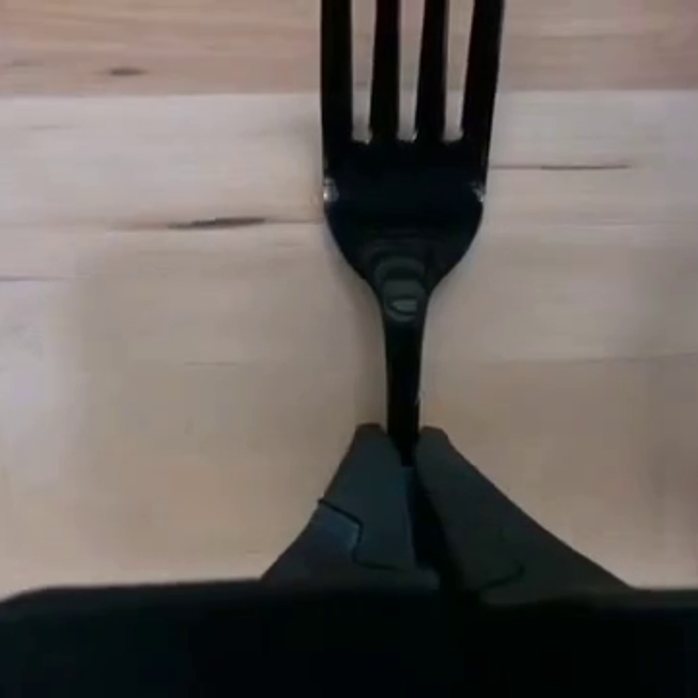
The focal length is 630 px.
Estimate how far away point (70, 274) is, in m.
0.107
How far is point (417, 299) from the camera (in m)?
0.098
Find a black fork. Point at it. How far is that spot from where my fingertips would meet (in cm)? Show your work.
Where the fingertips would meet: at (417, 464), depth ≈ 11.0 cm
Black fork: at (404, 183), depth ≈ 9.9 cm
Ahead = object depth - fingertip depth = 9.9 - 11.0 = -1.1 cm
Right of the fingertips ≈ -0.3 cm
Down from the fingertips ≈ -4.6 cm
Straight-line distance = √(ahead² + right² + down²) = √((-1.1)² + (-0.3)² + (-4.6)²) = 4.7 cm
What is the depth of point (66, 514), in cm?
11.9
